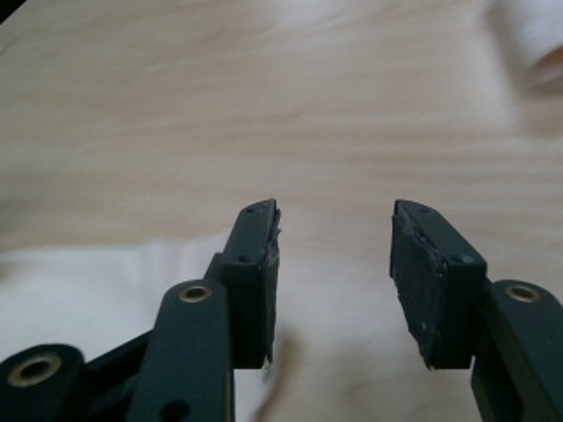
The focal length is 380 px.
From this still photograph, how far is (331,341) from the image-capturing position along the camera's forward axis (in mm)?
135

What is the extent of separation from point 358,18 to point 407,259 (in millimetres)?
207

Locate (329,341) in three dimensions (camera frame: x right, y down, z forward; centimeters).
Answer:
(1.7, 4.7, 13.5)

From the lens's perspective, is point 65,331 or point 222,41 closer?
point 65,331

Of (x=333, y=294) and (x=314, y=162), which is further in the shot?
(x=314, y=162)

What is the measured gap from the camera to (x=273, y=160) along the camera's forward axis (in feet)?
0.644

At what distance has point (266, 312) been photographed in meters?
0.076

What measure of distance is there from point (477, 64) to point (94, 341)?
22.2 centimetres

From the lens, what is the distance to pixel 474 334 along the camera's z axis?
0.072 m

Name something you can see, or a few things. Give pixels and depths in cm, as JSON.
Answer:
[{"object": "sock", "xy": [65, 291], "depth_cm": 19.5}]

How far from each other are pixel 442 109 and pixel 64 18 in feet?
1.438

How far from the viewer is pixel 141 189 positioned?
221mm

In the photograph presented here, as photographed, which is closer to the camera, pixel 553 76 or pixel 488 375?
pixel 488 375

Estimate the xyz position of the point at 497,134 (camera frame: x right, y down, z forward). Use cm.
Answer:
(9.3, -3.3, 15.8)

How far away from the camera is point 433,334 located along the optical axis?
7.4 centimetres

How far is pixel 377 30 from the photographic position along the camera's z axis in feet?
0.747

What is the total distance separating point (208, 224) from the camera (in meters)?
0.188

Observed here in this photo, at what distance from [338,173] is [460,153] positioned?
2.10 inches
